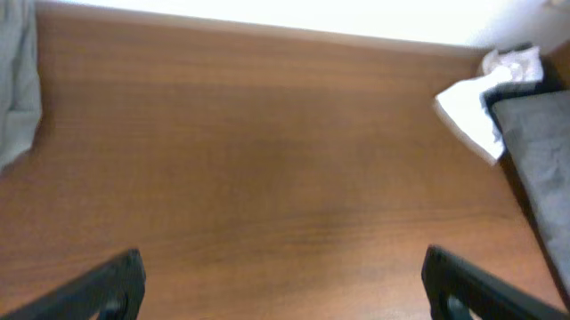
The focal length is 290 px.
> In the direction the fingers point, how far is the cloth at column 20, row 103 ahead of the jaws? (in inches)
11.0 inches more.
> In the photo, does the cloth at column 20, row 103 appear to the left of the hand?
Yes.
